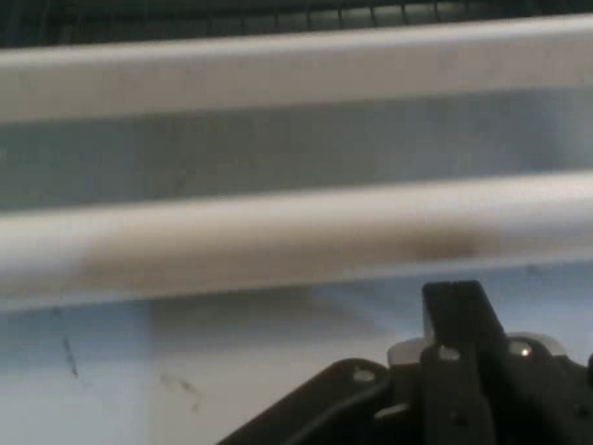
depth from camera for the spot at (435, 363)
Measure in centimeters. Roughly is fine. 13 cm or so.
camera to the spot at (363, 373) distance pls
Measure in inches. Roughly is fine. The depth is 5 in.
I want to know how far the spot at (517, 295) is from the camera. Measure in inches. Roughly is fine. 18 in or so.
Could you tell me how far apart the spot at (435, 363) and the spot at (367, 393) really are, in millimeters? Close to 13 mm.
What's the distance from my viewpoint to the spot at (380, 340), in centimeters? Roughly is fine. About 43 cm.
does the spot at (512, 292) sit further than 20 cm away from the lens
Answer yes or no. yes
